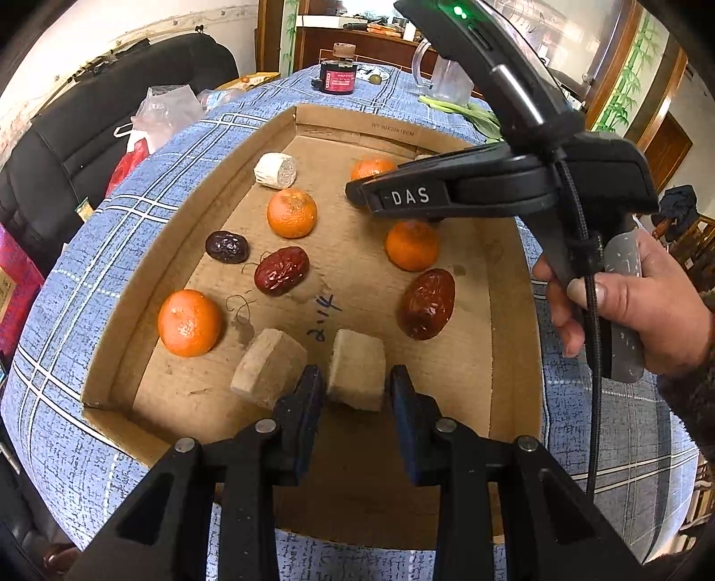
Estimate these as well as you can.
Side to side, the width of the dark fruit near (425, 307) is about 1 inch.
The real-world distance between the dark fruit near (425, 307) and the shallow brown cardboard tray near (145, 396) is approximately 6 inches.
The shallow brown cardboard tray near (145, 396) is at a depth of 4 inches.
